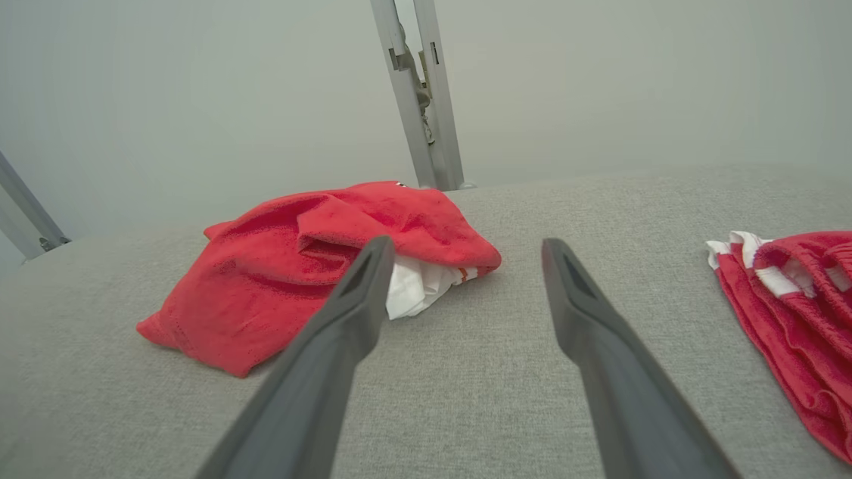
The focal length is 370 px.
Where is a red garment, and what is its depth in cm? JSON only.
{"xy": [309, 264], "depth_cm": 23.7}
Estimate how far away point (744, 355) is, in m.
0.200
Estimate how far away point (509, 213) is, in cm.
37.0
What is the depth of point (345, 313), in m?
0.082
